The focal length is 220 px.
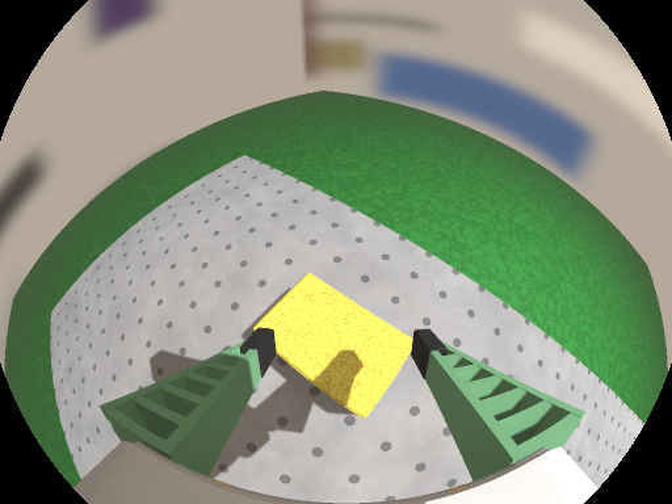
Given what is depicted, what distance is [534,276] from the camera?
1113mm

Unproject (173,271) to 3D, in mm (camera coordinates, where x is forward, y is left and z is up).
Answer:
(230, 210, -25)

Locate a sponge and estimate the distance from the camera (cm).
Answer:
[336,344], 14.7 cm

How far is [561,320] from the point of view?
2.867 ft

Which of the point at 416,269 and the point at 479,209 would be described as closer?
the point at 416,269

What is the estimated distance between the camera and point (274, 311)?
6.40 inches

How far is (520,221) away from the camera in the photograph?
4.851 ft

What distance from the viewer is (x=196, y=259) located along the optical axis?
0.796 ft

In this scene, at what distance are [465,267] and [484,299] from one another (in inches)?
45.83

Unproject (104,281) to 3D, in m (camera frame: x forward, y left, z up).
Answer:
(0.213, 0.377, -0.048)

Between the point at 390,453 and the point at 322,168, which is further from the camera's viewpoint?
the point at 322,168

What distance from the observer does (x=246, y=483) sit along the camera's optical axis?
9.6 cm

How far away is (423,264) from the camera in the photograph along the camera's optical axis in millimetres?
236

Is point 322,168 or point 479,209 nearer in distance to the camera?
point 479,209

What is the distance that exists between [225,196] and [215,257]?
134 millimetres

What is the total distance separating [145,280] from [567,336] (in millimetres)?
1966

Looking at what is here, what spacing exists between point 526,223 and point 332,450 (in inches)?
87.96

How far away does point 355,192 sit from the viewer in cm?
163.8
